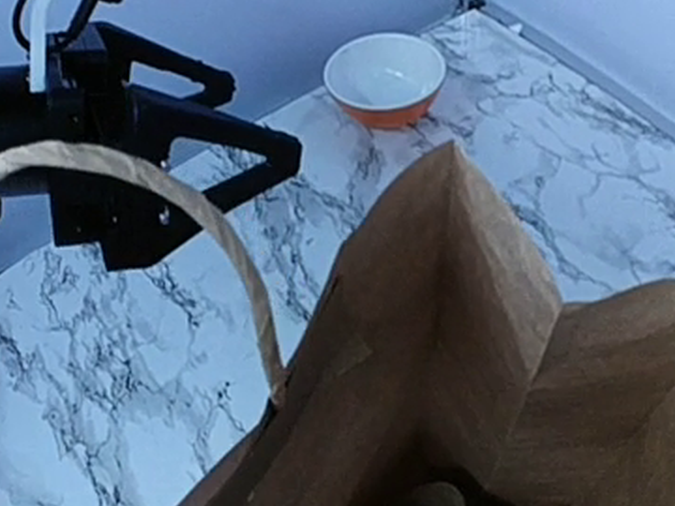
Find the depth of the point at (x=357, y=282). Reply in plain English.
From the lens, the point at (x=357, y=282) is about 7.0in away.

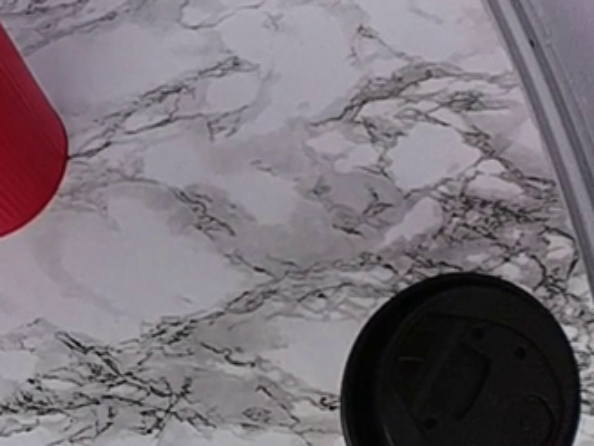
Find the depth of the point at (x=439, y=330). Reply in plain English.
From the lens, the point at (x=439, y=330) is about 8.1in away.

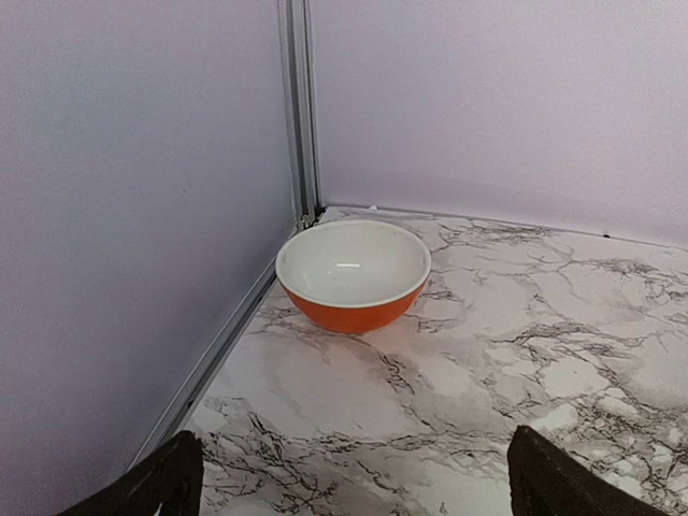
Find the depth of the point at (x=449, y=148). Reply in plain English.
From the lens, the point at (x=449, y=148) is about 17.4in away.

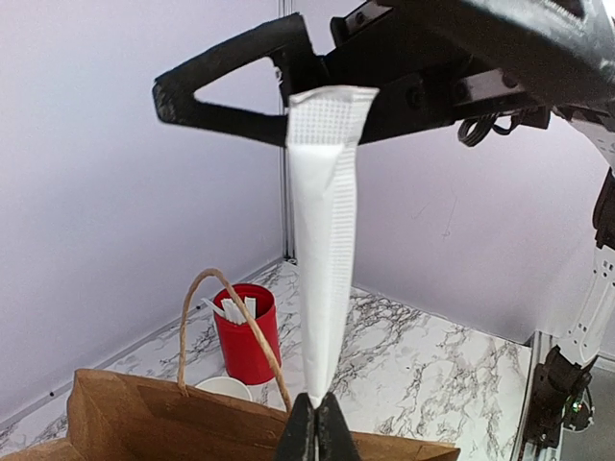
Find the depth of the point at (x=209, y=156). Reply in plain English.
From the lens, the point at (x=209, y=156) is about 26.9in away.

